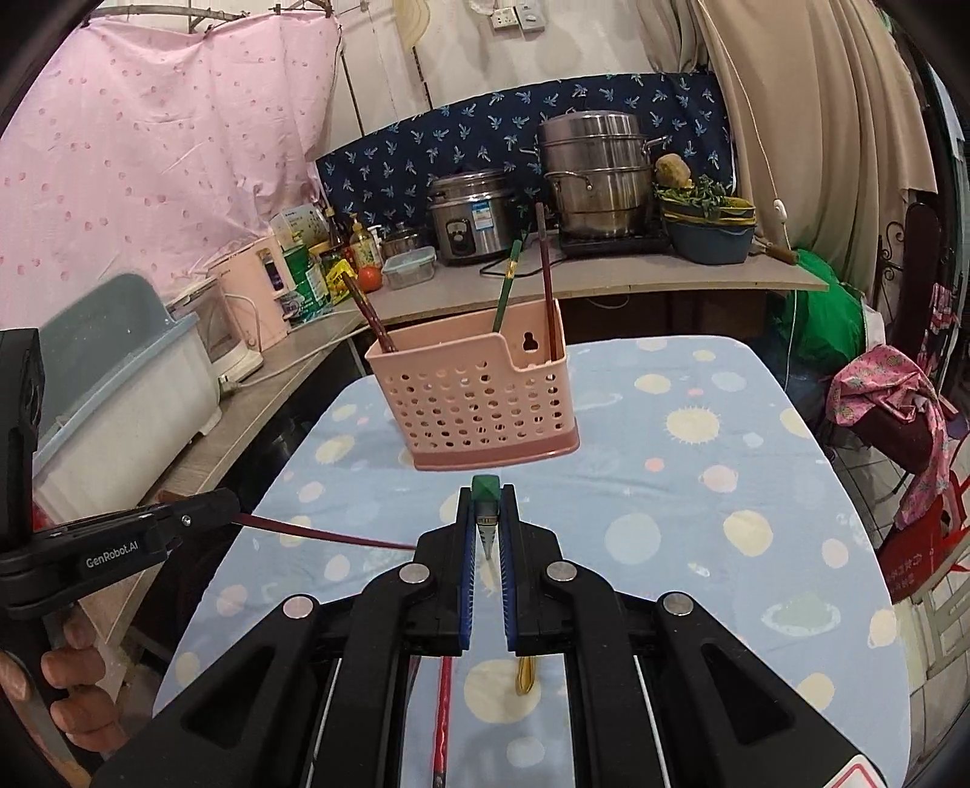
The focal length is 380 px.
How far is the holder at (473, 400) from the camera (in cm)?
37.8
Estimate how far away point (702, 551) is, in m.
0.249
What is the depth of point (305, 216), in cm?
111.0
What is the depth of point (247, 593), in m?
0.308
